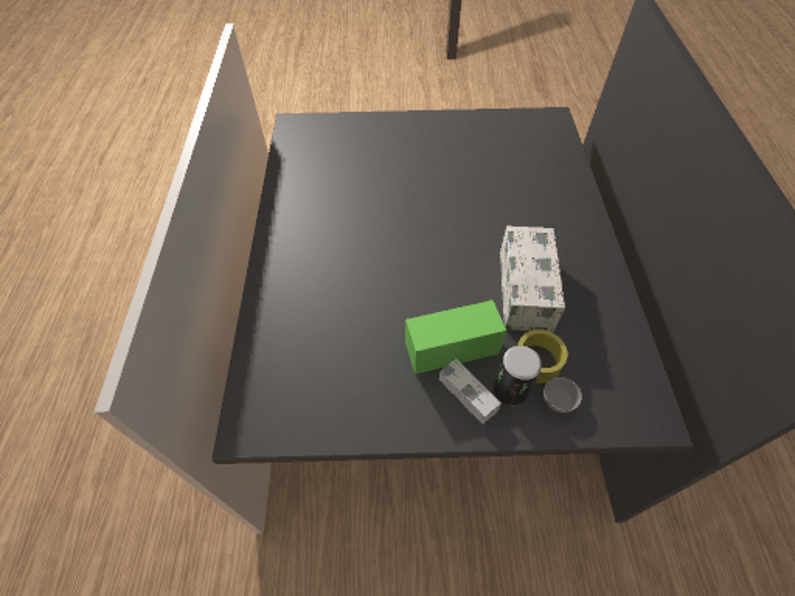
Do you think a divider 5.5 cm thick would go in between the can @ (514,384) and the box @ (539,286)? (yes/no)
yes
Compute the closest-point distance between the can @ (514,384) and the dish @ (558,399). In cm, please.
2.5
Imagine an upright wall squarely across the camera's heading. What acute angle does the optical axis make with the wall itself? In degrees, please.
35
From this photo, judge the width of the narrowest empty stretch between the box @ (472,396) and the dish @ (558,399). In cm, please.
8.8
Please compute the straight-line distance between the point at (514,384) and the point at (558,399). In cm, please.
13.7
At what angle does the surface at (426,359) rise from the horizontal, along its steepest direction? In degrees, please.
90
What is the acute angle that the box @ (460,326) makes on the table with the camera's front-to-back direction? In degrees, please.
76
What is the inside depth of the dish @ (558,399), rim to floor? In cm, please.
2.7
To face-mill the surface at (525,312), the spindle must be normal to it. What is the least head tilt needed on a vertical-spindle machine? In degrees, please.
88
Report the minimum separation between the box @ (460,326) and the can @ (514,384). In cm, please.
4.7
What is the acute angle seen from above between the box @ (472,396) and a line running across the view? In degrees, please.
50
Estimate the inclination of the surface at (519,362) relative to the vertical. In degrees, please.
90
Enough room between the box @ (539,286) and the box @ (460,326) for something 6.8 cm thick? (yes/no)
no
